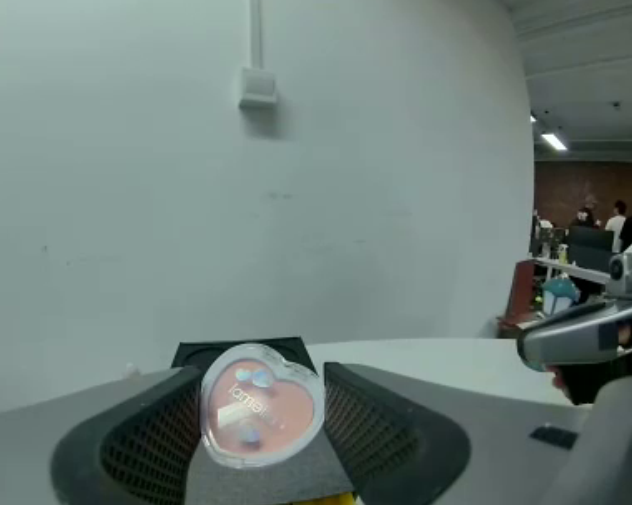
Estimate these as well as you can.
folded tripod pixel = No folded tripod visible.
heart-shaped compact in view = 1.
